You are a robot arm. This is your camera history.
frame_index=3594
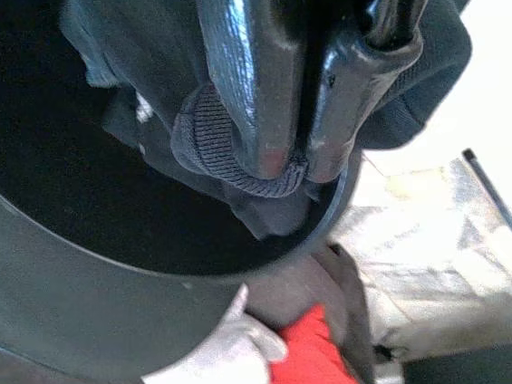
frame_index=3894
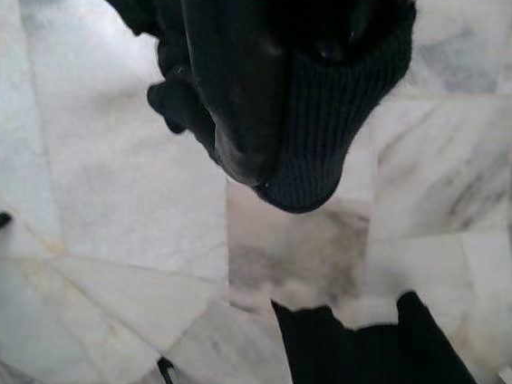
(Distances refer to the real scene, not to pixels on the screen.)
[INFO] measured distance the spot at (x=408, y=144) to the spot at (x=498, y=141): 8.3 inches
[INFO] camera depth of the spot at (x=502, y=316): 36.8 inches
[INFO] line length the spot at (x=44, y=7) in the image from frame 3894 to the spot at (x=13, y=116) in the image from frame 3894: 7.4 inches
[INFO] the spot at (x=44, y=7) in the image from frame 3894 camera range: 23.1 inches
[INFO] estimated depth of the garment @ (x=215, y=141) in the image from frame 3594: 4.0 inches
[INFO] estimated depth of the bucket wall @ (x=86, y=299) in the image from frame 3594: 14.7 inches
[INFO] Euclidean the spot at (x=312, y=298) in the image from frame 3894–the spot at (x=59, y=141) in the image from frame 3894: 24.0 inches
